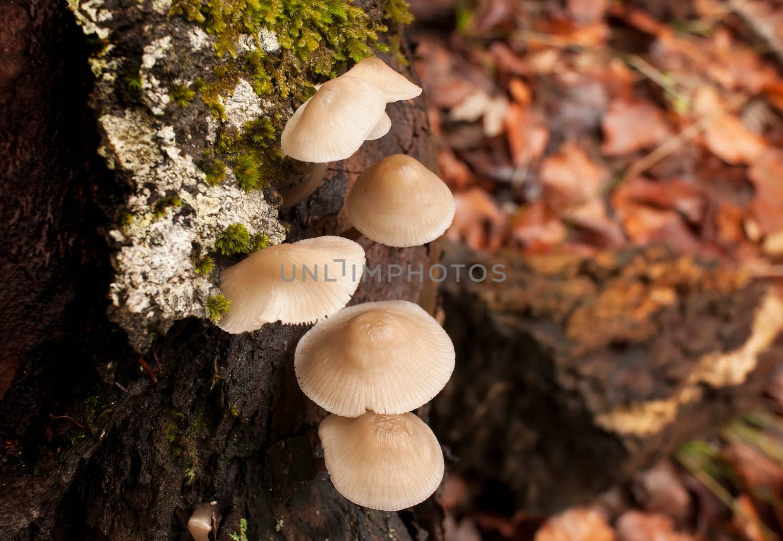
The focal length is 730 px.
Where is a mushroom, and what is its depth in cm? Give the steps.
Position in the image: (374, 358)
Edge pixels: (295, 370), (453, 349)
Span in pixels = √((453 − 295)² + (370 − 349)²) = 159 px
Real span ≈ 3.3 cm
Depth = focal length × real span / span in pixels = 730 × 3.3 / 159 = 15.2 cm
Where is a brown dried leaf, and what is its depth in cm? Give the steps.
Position in the image: (633, 127)
Edge pixels: (604, 135), (665, 118)
Span in pixels = √((665 − 604)² + (135 − 118)²) = 63 px
Real span ≈ 3.3 cm
Depth = focal length × real span / span in pixels = 730 × 3.3 / 63 = 38.2 cm
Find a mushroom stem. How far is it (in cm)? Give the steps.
Position in the image: (301, 183)
Edge pixels: (278, 209), (321, 164)
Span in pixels = √((321 − 278)² + (209 − 164)²) = 62 px
Real span ≈ 1.4 cm
Depth = focal length × real span / span in pixels = 730 × 1.4 / 62 = 16.5 cm
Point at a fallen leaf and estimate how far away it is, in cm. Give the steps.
Position in the image: (664, 195)
Edge pixels: (617, 188), (705, 203)
Span in pixels = √((705 − 617)² + (203 − 188)²) = 89 px
Real span ≈ 4.5 cm
Depth = focal length × real span / span in pixels = 730 × 4.5 / 89 = 36.9 cm
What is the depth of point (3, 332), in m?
0.14
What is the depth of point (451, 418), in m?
0.27
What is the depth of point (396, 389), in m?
0.15
